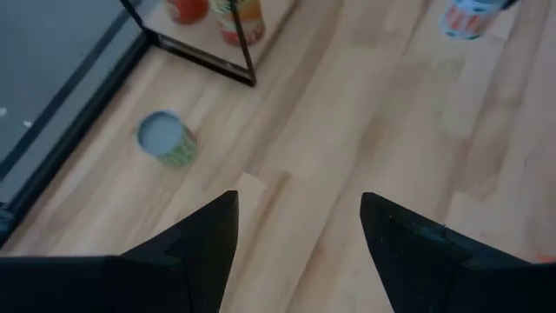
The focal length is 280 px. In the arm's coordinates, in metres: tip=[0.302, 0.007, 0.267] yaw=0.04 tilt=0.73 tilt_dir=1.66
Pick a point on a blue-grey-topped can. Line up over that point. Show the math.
Blue-grey-topped can: at (167, 142)
Spot straight below the gripper: (297, 252)
Gap right in the picture ≈ -0.168 m
Gap up in the picture ≈ 0.134 m
Picture right, in the arm's axes = (cos(yaw), sin(yaw)) = (cos(0.04), sin(0.04)) = (0.999, 0.040)
Picture up, in the arm's axes = (-sin(yaw), cos(yaw)) = (-0.040, 0.999)
Move = gap right × picture right + gap up × picture up = -0.168 × (0.999, 0.040) + 0.134 × (-0.040, 0.999) = (-0.173, 0.127) m
Target = tip + move = (0.302, 0.007) + (-0.173, 0.127) = (0.129, 0.134) m
Length of the move = √((-0.173)² + 0.127²) = 0.215 m
Already lined up (within 0.02 m)? 0.215 ≥ 0.02, so no
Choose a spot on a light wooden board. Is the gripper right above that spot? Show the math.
Light wooden board: at (400, 112)
Spot straight below the gripper: (297, 252)
Gap right in the picture ≈ 0.159 m
Gap up in the picture ≈ 0.196 m
Picture right, in the arm's axes = (cos(yaw), sin(yaw)) = (cos(0.04), sin(0.04)) = (0.999, 0.040)
Picture up, in the arm's axes = (-sin(yaw), cos(yaw)) = (-0.040, 0.999)
Move = gap right × picture right + gap up × picture up = 0.159 × (0.999, 0.040) + 0.196 × (-0.040, 0.999) = (0.151, 0.202) m
Target = tip + move = (0.302, 0.007) + (0.151, 0.202) = (0.453, 0.209) m
Length of the move = √(0.151² + 0.202²) = 0.252 m
Lined up (within 0.02 m)? 0.252 ≥ 0.02, so no
